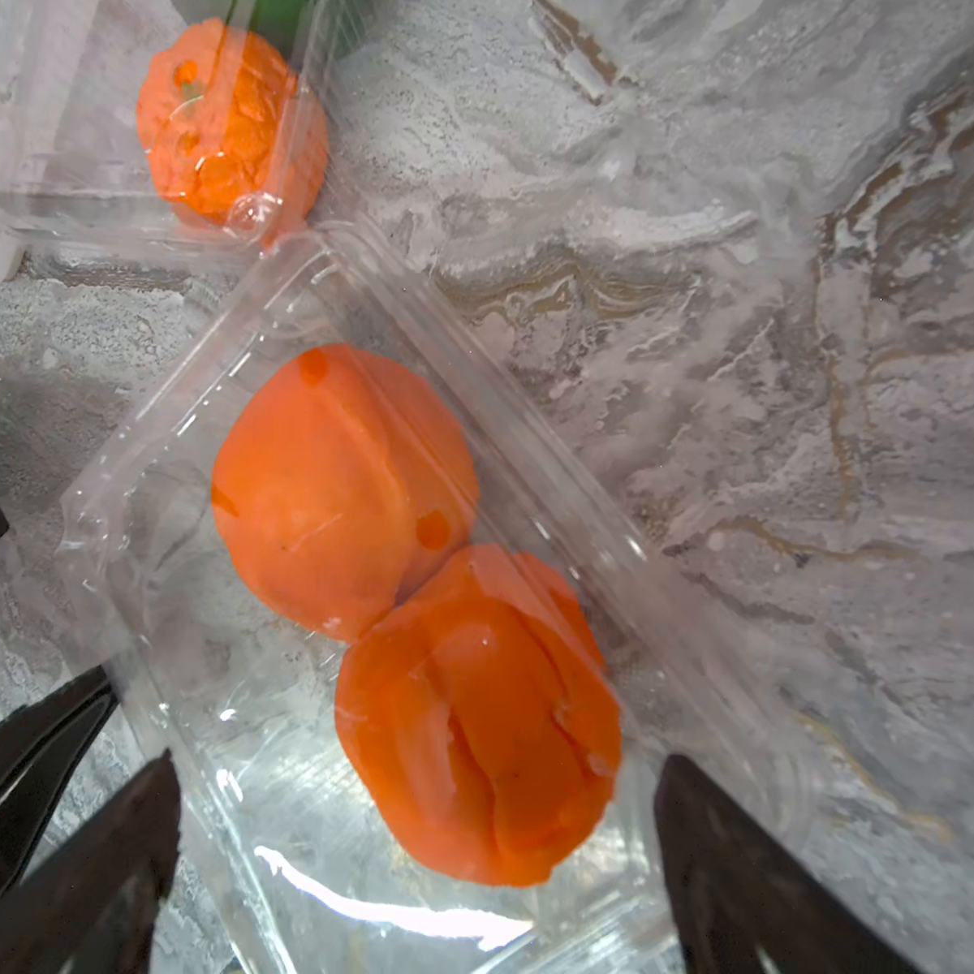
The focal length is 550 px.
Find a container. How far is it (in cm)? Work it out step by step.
Pixel: (226, 678)
Opposite edges: (190, 855), (603, 492)
Size in the image = √((603 − 190)² + (855 − 492)²) = 550 px
Actual size ≈ 20.8 cm
Distance from the camera = focal length × actual size ÷ size in the image = 550 × 20.8 ÷ 550 = 20.8 cm
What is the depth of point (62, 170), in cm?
28.0
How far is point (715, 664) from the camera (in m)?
0.16
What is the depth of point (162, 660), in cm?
23.3
